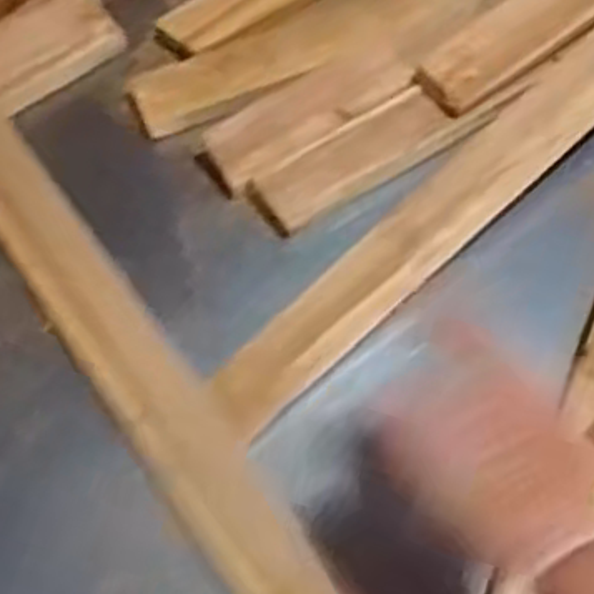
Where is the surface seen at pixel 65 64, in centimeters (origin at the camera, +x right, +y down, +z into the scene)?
(-18.1, -18.3, 87.0)

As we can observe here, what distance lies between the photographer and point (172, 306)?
0.759 metres

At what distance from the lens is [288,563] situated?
0.642 meters

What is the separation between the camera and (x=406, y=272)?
2.422ft

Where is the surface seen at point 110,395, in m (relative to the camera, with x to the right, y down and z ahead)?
(-0.123, 0.066, 0.719)

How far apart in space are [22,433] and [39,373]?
44 mm

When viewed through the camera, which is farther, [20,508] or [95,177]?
[95,177]

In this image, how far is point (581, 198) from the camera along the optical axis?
80.4 cm

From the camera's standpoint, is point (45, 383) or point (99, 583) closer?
point (99, 583)

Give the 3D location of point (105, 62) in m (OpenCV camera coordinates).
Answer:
(-0.151, -0.186, 0.876)

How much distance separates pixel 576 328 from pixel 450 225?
11.4 cm

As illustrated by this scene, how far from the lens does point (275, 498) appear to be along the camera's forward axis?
0.661 meters

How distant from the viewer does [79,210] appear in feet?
2.652

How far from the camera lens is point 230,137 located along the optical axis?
816 mm

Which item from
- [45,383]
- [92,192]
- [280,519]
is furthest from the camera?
[92,192]

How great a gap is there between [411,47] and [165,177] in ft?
0.713

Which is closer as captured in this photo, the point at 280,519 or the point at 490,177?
the point at 280,519

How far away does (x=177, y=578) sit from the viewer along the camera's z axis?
2.159ft

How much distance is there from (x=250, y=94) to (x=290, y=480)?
0.321 m

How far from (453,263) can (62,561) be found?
0.331 metres

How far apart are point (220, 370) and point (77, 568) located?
0.154 meters

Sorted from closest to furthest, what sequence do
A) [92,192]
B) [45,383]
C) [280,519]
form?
[280,519] → [45,383] → [92,192]

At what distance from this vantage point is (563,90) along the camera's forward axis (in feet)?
2.527
